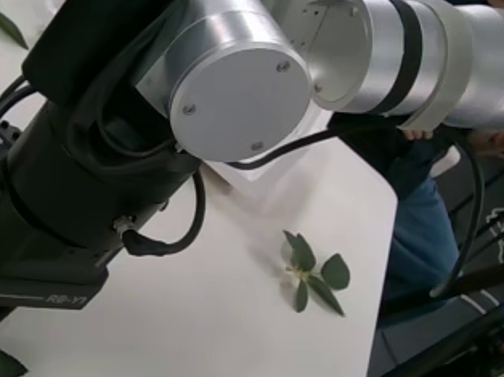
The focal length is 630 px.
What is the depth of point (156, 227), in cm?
63.3
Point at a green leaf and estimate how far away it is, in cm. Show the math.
Location: (336, 271)
Edges: (328, 261), (345, 287)
Apparent size = sqrt((345 - 328)^2 + (287 - 261)^2) = 31 px
Actual size: about 3.9 cm
Distance from the camera = focal length * actual size / apparent size = 630 * 3.9 / 31 = 79.3 cm
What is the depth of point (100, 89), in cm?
29.2
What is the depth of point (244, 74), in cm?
27.1
